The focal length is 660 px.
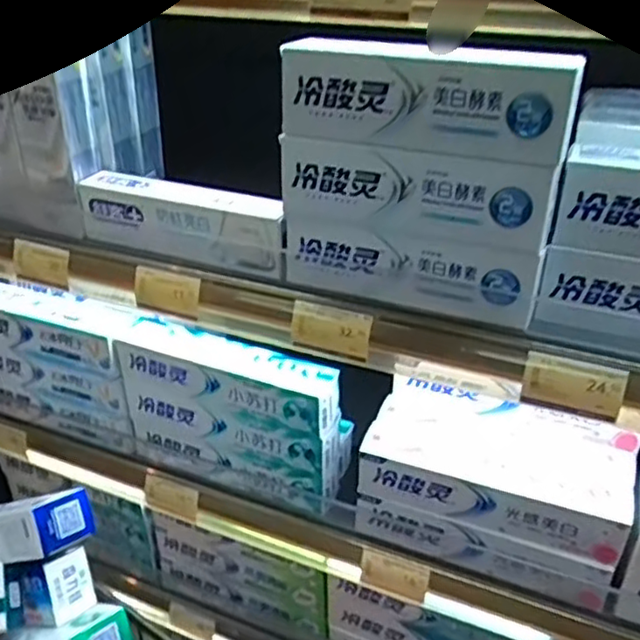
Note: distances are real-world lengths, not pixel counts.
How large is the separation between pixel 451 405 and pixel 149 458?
1.112ft

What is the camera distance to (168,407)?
684 mm

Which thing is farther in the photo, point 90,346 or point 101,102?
point 90,346

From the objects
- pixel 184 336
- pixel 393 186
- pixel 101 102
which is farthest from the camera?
pixel 184 336

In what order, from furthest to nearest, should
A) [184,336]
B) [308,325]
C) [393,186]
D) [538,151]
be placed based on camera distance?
[184,336], [308,325], [393,186], [538,151]

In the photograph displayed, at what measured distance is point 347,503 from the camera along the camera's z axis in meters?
0.639

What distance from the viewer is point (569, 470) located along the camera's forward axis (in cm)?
57.7

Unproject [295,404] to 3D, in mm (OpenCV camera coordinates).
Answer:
(-23, 77, 598)

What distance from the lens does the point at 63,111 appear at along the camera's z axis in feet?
1.832

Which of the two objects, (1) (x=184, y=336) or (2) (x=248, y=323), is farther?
(1) (x=184, y=336)

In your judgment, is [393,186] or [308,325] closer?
[393,186]

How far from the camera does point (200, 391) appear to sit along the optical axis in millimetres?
646

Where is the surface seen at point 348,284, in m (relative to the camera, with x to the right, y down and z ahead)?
(0.022, -0.028, 0.512)

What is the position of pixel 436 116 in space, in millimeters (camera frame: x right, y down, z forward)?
(75, -130, 421)

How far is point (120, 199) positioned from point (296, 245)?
0.175m

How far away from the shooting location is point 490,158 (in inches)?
16.51

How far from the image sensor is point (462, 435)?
23.98 inches

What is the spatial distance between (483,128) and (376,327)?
17.1 centimetres

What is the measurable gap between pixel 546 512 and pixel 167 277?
0.379 meters

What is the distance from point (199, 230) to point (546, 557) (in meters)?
0.411

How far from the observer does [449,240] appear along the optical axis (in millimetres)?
463

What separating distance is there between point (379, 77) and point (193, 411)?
1.266 feet

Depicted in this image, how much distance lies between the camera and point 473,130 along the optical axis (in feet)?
1.361
